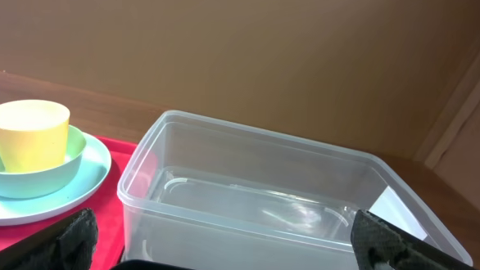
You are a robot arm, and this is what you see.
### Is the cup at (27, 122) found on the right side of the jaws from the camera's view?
Nope

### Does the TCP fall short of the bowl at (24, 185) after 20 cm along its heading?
Nope

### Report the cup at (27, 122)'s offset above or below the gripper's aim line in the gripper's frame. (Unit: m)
down 0.044

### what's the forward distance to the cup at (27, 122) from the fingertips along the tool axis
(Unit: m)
0.184

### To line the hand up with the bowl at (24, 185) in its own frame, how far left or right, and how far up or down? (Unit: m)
left 0.212, down 0.102

